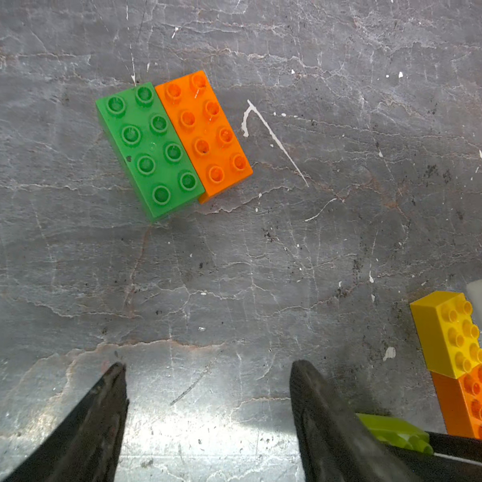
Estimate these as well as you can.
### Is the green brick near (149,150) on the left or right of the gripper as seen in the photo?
Left, as far as I can tell.

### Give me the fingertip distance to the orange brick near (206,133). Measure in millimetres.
Close to 116 millimetres.

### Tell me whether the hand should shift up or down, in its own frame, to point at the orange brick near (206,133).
The gripper should go up.

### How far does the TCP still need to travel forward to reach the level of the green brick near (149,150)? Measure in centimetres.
Approximately 8.1 centimetres.

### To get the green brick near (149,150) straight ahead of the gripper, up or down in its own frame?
It's up in the gripper's frame.

